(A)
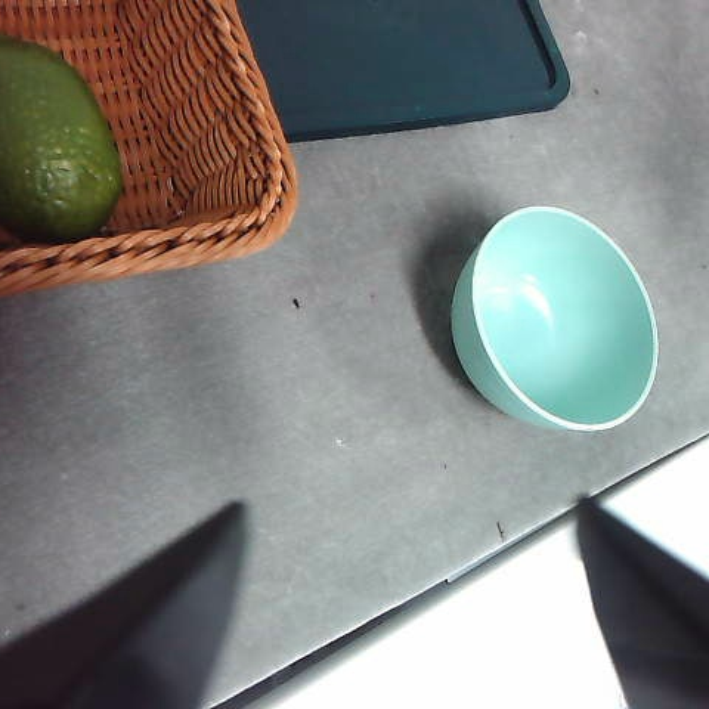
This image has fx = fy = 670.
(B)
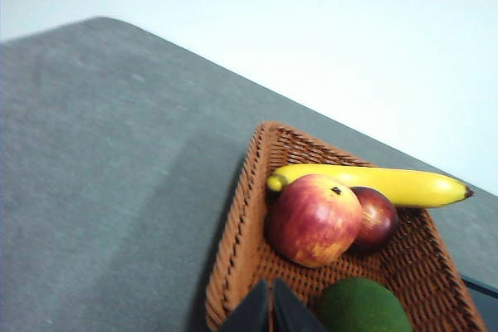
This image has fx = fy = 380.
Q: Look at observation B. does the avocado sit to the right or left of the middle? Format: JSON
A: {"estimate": "right"}
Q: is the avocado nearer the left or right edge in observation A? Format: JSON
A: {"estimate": "left"}
